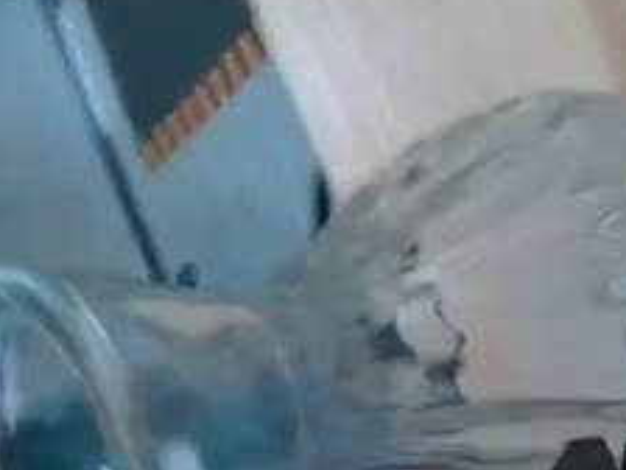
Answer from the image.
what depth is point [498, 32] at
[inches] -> Around 7 inches.
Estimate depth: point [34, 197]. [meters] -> 2.65 meters or so.
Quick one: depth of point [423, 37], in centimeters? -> 20 centimeters.
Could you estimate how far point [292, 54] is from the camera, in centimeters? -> 23 centimeters or so.
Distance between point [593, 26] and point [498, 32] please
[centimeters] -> It comes to 2 centimeters.
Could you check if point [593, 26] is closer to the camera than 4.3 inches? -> no
